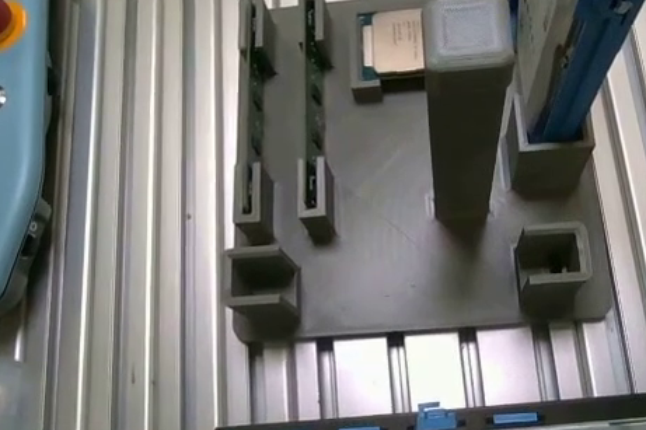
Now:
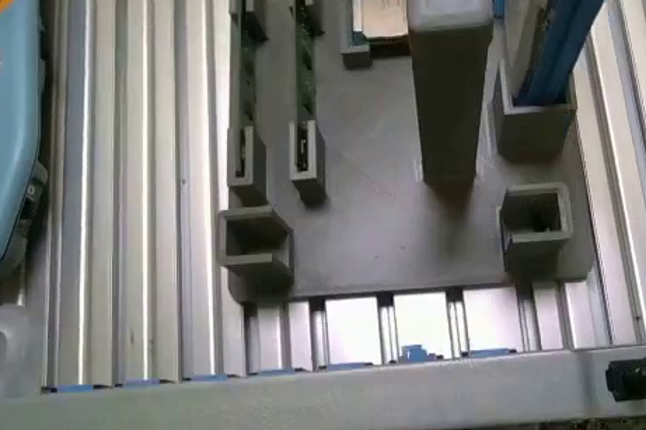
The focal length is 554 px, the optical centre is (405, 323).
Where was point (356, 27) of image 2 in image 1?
[367, 62]
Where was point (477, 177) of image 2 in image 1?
[490, 213]
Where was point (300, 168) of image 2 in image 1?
[309, 205]
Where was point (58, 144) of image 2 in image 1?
[62, 179]
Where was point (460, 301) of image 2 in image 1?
[473, 342]
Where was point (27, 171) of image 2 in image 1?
[29, 210]
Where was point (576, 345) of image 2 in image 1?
[596, 391]
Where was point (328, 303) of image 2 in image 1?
[336, 343]
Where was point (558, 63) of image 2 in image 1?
[576, 101]
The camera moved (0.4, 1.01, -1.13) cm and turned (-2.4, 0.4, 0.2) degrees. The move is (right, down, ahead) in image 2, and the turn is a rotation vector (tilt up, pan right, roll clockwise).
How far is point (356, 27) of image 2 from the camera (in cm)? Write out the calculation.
Match in image 1: (367, 62)
Lens distortion: small
With the camera's turn undone = (367, 62) rotated by (2.4, -0.4, -0.2) degrees = (361, 33)
Shift in y = 33 − 27 = 6 px, too small to triangulate
Estimated depth ≈ 33.0 cm
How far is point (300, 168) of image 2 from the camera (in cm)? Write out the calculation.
Match in image 1: (309, 205)
Lens distortion: small
With the camera's turn undone = (309, 205) rotated by (2.4, -0.4, -0.2) degrees = (304, 181)
Shift in y = 181 − 168 = 13 px
Pixels from centre = 181 − 323 = -142 px
Depth = (focal length × move down − pixels from centre × move ahead) ÷ shift = (554 × 1.01 − (-142) × (-1.13)) ÷ 13 = (559.54 − 160.46) ÷ 13 = 399.08 ÷ 13 = 30.7 cm
